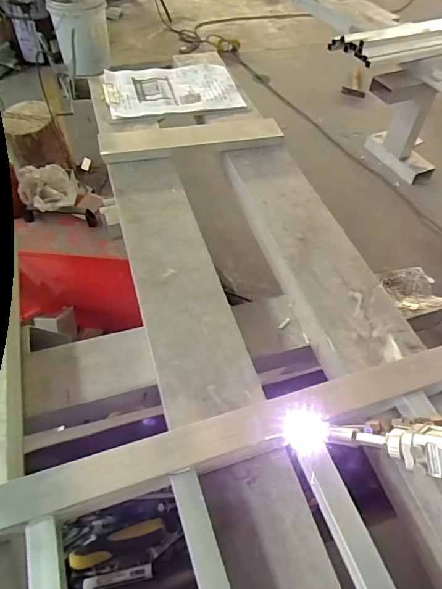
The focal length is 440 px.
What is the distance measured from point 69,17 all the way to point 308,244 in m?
2.430

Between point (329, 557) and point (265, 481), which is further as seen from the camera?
point (265, 481)

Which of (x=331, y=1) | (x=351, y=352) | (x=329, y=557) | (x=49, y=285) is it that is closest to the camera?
(x=329, y=557)

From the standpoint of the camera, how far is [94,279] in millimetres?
1353

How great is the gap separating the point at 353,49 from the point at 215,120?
1.033m

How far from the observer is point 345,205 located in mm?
1840

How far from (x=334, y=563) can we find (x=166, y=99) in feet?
3.014

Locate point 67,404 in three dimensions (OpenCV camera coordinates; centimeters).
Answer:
(-20.2, 14.5, 57.5)

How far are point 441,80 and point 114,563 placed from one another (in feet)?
5.953

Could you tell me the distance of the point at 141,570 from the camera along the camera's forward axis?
562mm

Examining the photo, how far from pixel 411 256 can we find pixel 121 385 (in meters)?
1.302

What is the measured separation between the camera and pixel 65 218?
1212 millimetres

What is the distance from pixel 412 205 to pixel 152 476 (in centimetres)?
176.6

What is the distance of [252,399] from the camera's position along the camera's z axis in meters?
0.517

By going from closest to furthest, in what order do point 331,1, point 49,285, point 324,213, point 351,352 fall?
1. point 351,352
2. point 324,213
3. point 49,285
4. point 331,1

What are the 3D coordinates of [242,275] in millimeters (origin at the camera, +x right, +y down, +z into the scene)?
(78, -69, 1549)

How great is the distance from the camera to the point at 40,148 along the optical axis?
1686 mm

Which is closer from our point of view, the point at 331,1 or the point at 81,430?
the point at 81,430

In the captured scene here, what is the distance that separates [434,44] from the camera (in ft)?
5.448

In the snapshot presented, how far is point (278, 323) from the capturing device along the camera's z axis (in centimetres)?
66.5

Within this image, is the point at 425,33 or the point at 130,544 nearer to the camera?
the point at 130,544

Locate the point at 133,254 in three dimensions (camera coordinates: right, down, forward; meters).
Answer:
(-0.135, -0.063, 0.674)

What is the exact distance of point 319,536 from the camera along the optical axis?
43.5 centimetres
